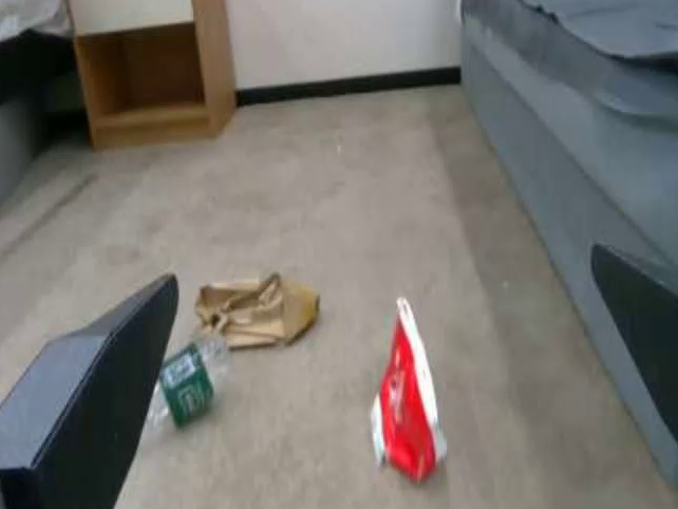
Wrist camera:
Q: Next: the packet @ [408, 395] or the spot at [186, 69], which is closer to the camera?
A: packet @ [408, 395]
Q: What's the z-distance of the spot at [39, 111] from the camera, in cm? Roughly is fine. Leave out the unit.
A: 170
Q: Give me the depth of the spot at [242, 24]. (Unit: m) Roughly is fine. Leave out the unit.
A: 1.82
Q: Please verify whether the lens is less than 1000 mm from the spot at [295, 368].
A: Yes
